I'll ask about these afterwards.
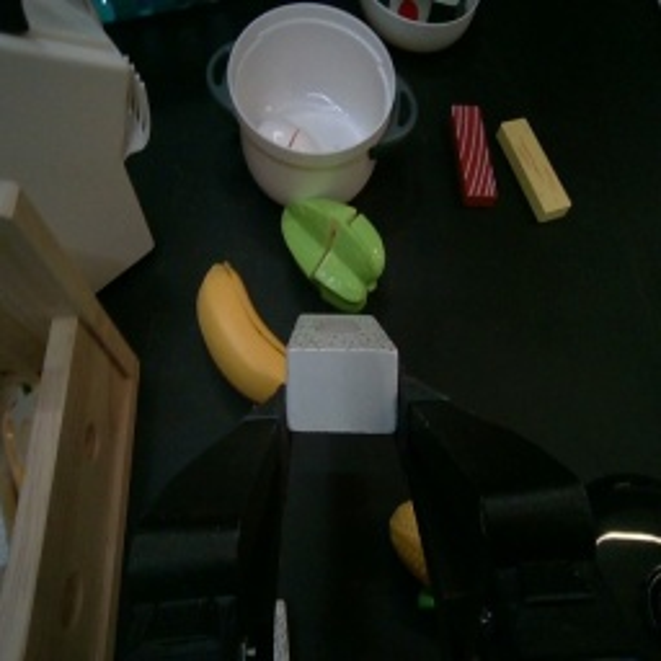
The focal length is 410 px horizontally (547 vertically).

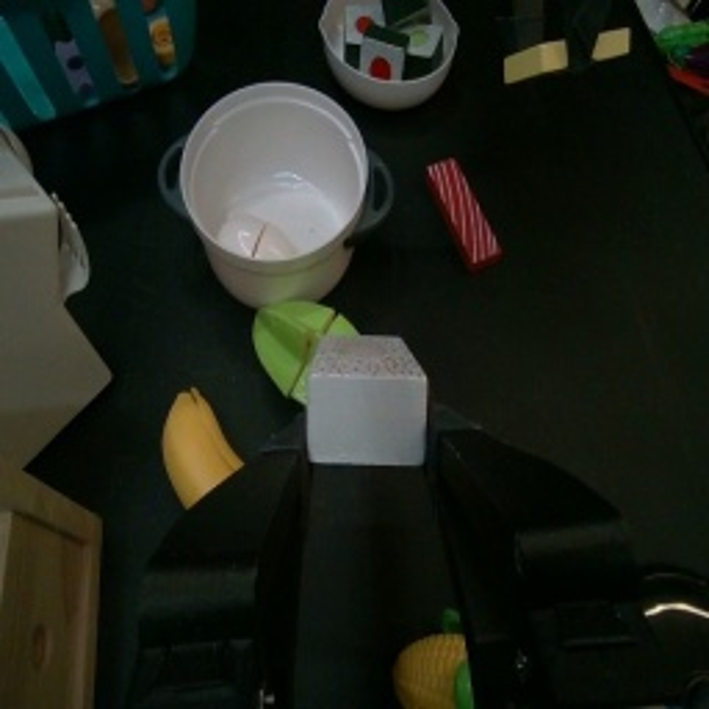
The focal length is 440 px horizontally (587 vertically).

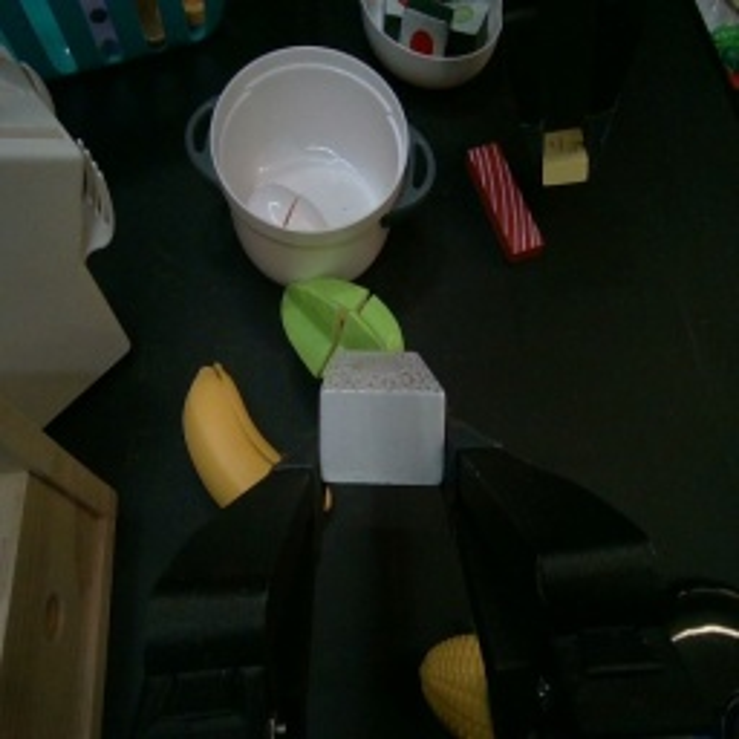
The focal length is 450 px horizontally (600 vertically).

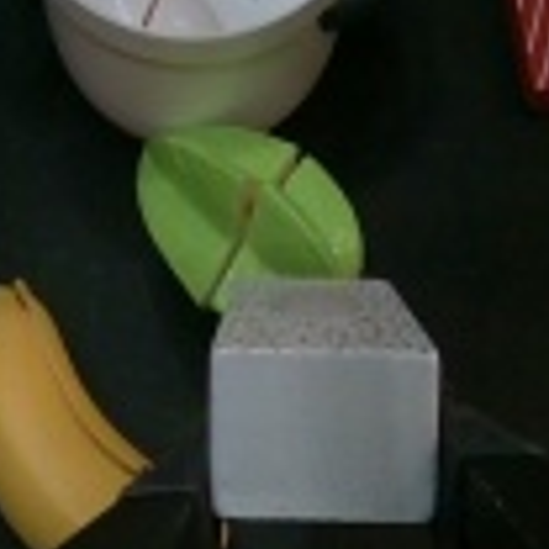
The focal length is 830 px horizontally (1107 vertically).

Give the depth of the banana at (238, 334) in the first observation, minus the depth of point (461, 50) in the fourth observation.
-8.6 cm
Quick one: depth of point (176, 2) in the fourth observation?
27.7 cm
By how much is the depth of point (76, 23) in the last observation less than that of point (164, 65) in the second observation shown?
11.1 cm
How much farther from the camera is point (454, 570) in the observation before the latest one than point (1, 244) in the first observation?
10.2 cm
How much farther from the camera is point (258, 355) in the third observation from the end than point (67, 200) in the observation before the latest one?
7.2 cm
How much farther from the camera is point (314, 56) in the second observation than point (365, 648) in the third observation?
17.0 cm
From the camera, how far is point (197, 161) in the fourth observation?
25.3 cm
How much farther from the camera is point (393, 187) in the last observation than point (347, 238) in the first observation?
4.2 cm
